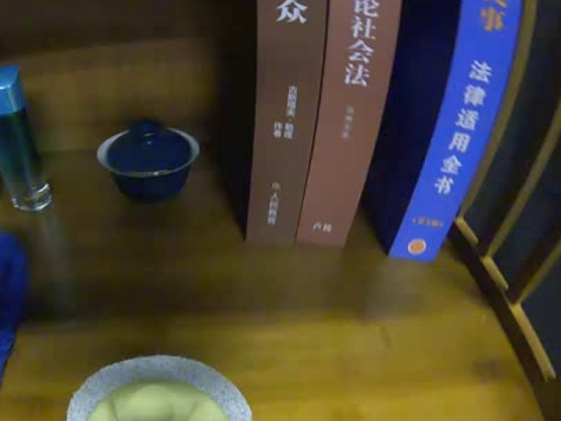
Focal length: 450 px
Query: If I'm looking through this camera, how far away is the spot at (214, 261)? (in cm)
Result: about 31 cm
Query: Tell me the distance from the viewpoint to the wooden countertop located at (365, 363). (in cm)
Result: about 26 cm
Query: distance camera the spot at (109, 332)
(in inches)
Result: about 10 in
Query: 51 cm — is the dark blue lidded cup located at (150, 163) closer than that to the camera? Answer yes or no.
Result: yes
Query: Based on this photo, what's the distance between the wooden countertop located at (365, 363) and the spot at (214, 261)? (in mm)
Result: about 129 mm
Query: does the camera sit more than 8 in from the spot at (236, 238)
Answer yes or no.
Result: yes
